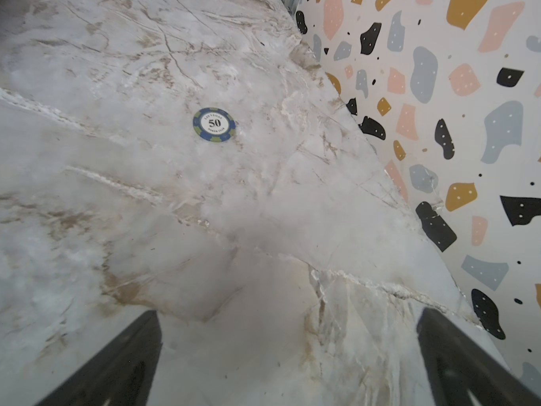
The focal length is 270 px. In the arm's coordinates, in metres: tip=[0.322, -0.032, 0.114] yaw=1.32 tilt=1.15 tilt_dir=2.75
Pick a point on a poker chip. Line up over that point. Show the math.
Poker chip: at (214, 125)
Where the gripper would land: (243, 356)
Offset right in the picture ≈ -0.052 m
Offset up in the picture ≈ 0.176 m
Picture right, in the arm's axes = (cos(yaw), sin(yaw)) = (cos(1.32), sin(1.32)) = (0.248, 0.969)
Picture up, in the arm's axes = (-sin(yaw), cos(yaw)) = (-0.969, 0.248)
Move = offset right · picture right + offset up · picture up = -0.052 · (0.248, 0.969) + 0.176 · (-0.969, 0.248) = (-0.183, -0.007) m
Goal = tip + move = (0.322, -0.032) + (-0.183, -0.007) = (0.139, -0.039) m
Distance to move = √((-0.183)² + (-0.007)²) = 0.183 m
Lined up to begin with (within 0.02 m)? 0.183 ≥ 0.02, so no
